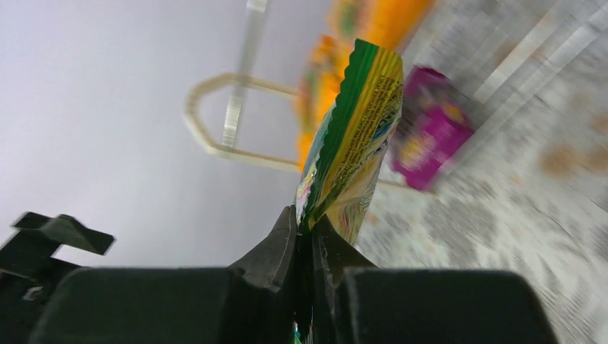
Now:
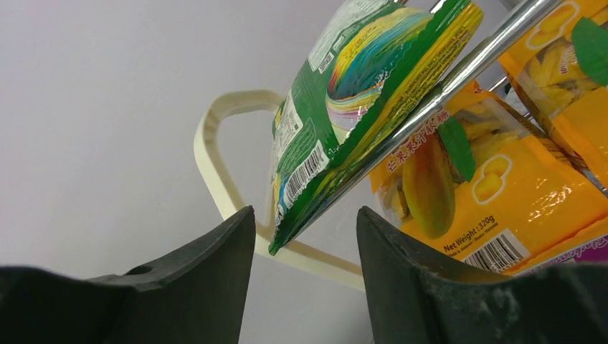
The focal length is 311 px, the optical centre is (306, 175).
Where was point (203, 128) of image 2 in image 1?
[189, 107]
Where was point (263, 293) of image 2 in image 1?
[277, 200]
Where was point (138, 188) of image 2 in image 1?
[183, 147]
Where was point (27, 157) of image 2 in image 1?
[124, 141]
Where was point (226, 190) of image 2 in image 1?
[200, 133]
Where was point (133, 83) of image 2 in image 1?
[163, 86]
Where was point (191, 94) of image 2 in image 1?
[197, 83]
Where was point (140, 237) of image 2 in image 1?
[193, 176]
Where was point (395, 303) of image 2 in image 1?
on the gripper
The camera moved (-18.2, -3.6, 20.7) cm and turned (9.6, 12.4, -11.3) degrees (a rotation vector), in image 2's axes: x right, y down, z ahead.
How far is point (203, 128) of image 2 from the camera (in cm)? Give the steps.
Same point in image 1: (189, 107)
Lens distortion: small
Corrected for the turn = (189, 107) rotated by (-9.6, -12.4, 11.3) degrees = (122, 126)
Disparity in x = 122 - 203 = -81 px
Pixels from centre = 122 - 306 = -184 px
Depth = (focal length · move right - pixels from centre · move ahead) / disparity = (311 · (-18.2) - (-184) · 20.7) / (-81) = (-5660.2 - (-3808.8)) / (-81) = -1851.4 / (-81) = 22.9 cm
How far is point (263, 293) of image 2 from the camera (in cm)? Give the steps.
Same point in image 1: (277, 200)
Lens distortion: small
Corrected for the turn = (277, 200) rotated by (-9.6, -12.4, 11.3) degrees = (195, 242)
Disparity in x = 195 - 263 = -68 px
Pixels from centre = 195 - 306 = -111 px
Depth = (focal length · move right - pixels from centre · move ahead) / disparity = (311 · (-18.2) - (-111) · 20.7) / (-68) = (-5660.2 - (-2297.7)) / (-68) = -3362.5 / (-68) = 49.4 cm
